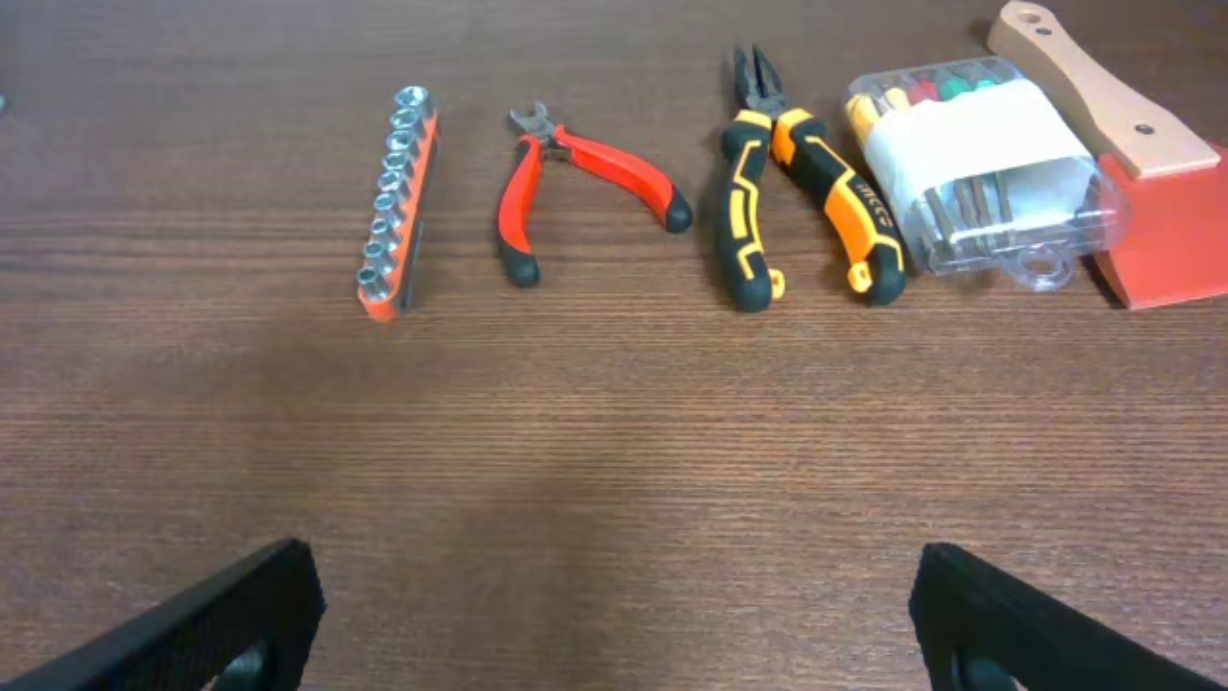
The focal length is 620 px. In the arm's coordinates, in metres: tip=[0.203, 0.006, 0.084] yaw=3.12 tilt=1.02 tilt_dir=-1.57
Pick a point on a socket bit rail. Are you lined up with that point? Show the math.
Socket bit rail: at (400, 202)
Where the gripper would land if lowered vertically: (624, 657)
Error right in the picture ≈ -0.093 m
Error up in the picture ≈ 0.171 m
Picture right, in the arm's axes = (cos(yaw), sin(yaw)) = (cos(3.12), sin(3.12)) = (-1.000, 0.022)
Picture up, in the arm's axes = (-sin(yaw), cos(yaw)) = (-0.022, -1.000)
Move = error right × picture right + error up × picture up = -0.093 × (-1.000, 0.022) + 0.171 × (-0.022, -1.000) = (0.089, -0.173) m
Target = tip + move = (0.203, 0.006) + (0.089, -0.173) = (0.292, -0.167) m
Length of the move = √(0.089² + (-0.173)²) = 0.195 m
Lined up (within 0.02 m)? 0.195 ≥ 0.02, so no
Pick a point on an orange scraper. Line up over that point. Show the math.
Orange scraper: at (1133, 164)
Where the gripper would land if lowered vertically: (624, 657)
Error right in the picture ≈ 0.206 m
Error up in the picture ≈ 0.173 m
Picture right, in the arm's axes = (cos(yaw), sin(yaw)) = (cos(3.12), sin(3.12)) = (-1.000, 0.022)
Picture up, in the arm's axes = (-sin(yaw), cos(yaw)) = (-0.022, -1.000)
Move = error right × picture right + error up × picture up = 0.206 × (-1.000, 0.022) + 0.173 × (-0.022, -1.000) = (-0.210, -0.168) m
Target = tip + move = (0.203, 0.006) + (-0.210, -0.168) = (-0.007, -0.162) m
Length of the move = √((-0.210)² + (-0.168)²) = 0.269 m
Lined up to begin with (within 0.02 m)? 0.269 ≥ 0.02, so no
